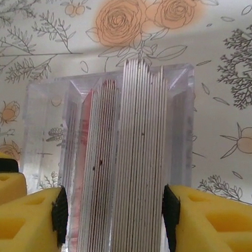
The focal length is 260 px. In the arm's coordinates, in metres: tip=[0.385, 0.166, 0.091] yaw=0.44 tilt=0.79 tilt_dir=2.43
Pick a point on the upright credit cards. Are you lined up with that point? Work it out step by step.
Upright credit cards: pixel (127, 140)
Going straight down, the gripper lands at: (126, 195)
Error right in the picture ≈ 0.002 m
Error up in the picture ≈ 0.022 m
Picture right, in the arm's axes = (cos(yaw), sin(yaw)) = (cos(0.44), sin(0.44)) = (0.905, 0.426)
Picture up, in the arm's axes = (-sin(yaw), cos(yaw)) = (-0.426, 0.905)
Move = error right × picture right + error up × picture up = 0.002 × (0.905, 0.426) + 0.022 × (-0.426, 0.905) = (-0.008, 0.021) m
Goal = tip + move = (0.385, 0.166) + (-0.008, 0.021) = (0.377, 0.187) m
Length of the move = √((-0.008)² + 0.021²) = 0.022 m
Lined up (within 0.02 m)? 0.022 ≥ 0.02, so no
